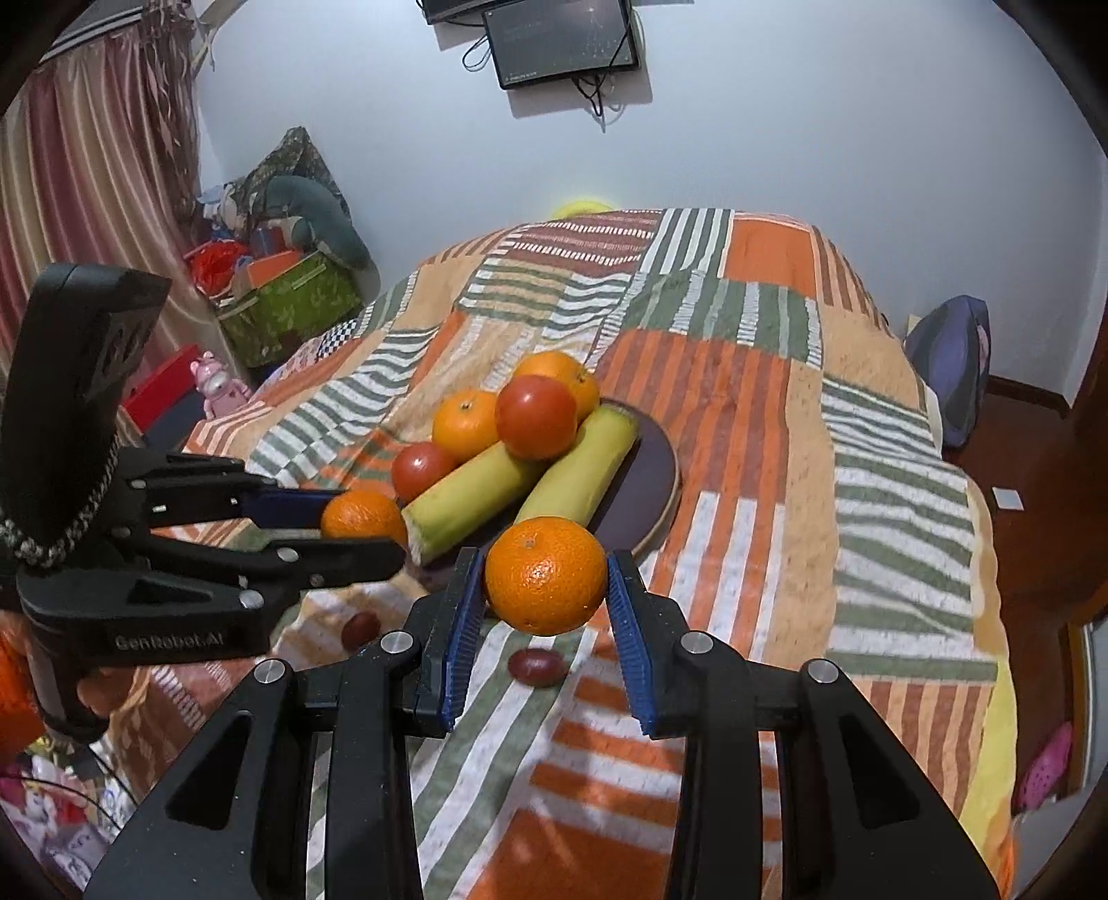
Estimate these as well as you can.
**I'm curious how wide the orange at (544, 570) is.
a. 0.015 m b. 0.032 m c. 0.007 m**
b

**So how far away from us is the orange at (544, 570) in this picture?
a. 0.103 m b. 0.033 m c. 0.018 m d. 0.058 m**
a

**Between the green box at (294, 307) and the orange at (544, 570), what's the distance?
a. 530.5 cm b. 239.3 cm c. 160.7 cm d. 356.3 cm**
c

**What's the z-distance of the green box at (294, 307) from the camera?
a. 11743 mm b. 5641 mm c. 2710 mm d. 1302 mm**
d

